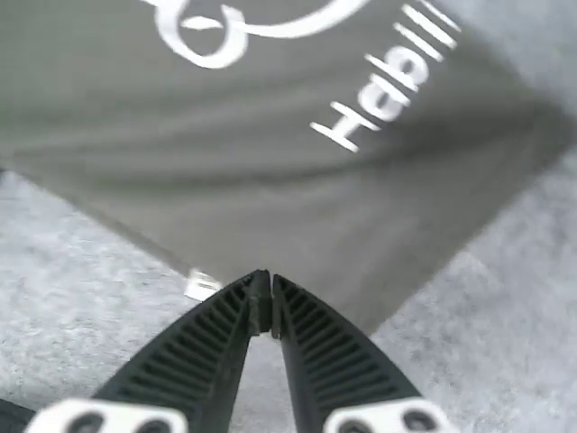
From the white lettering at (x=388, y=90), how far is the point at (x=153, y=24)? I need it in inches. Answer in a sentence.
In the real scene, the white lettering at (x=388, y=90) and the point at (x=153, y=24) are separated by 3.8 inches, point to point.
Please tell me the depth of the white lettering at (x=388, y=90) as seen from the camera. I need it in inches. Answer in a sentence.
The white lettering at (x=388, y=90) appears at a camera distance of 6.6 inches.
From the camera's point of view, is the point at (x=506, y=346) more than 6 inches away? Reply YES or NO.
YES
